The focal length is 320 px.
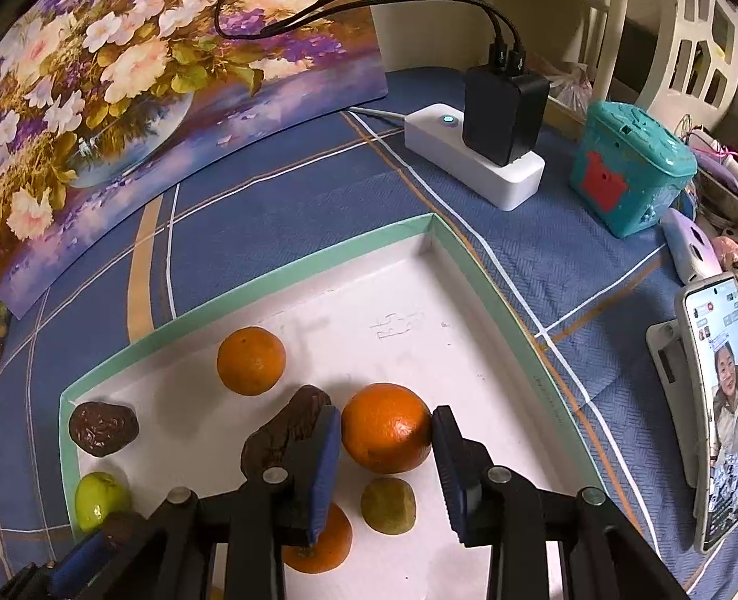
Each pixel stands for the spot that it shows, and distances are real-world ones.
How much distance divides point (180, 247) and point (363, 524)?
0.762 ft

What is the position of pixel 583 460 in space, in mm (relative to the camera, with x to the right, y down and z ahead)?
(91, 66, 102)

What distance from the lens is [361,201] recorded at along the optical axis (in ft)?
0.736

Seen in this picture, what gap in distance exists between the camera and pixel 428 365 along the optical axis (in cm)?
15.8

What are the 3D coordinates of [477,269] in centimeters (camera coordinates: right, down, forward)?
(5.3, -1.6, 15.3)

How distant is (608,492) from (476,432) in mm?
85

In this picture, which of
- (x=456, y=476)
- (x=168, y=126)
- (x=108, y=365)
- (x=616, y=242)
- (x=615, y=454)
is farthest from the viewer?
(x=168, y=126)

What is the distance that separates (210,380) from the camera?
6.60 inches

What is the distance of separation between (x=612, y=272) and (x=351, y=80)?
30.4 centimetres

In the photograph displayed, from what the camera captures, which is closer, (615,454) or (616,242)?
(615,454)

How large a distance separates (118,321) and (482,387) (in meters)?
0.260

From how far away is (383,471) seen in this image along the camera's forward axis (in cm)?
11.2

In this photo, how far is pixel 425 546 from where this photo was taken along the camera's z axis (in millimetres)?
112

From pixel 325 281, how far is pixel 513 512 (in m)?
0.149

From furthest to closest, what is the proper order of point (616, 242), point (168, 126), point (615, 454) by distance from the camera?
point (168, 126), point (616, 242), point (615, 454)

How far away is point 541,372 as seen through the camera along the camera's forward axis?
0.406ft

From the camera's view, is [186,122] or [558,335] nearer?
[558,335]

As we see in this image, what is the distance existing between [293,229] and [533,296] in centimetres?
16.1

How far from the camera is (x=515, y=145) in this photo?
0.177 meters

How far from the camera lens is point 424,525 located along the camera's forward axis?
118 millimetres

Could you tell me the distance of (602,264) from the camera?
175 millimetres

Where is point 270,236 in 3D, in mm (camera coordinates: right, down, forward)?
(-68, -45, 215)

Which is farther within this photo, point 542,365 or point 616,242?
point 616,242
